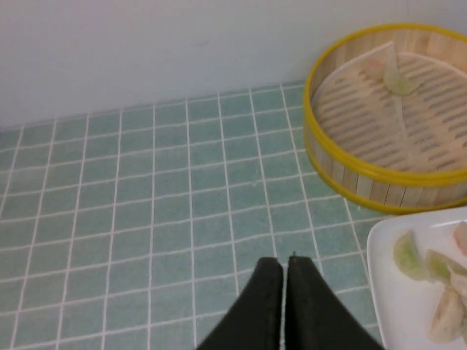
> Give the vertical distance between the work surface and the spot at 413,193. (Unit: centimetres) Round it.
about 4 cm
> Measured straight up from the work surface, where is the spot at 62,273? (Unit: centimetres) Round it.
about 0 cm
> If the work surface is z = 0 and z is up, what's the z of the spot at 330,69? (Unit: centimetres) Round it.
about 4 cm
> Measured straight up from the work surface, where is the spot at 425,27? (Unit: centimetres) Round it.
about 8 cm
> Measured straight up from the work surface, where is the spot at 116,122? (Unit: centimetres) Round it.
about 0 cm
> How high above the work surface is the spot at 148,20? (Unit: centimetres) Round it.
about 13 cm
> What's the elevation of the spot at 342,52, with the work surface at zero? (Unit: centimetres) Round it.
about 6 cm
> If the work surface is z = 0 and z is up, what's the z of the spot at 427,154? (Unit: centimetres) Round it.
about 3 cm
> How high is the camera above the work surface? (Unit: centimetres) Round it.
about 46 cm
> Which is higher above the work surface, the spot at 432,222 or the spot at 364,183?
the spot at 364,183
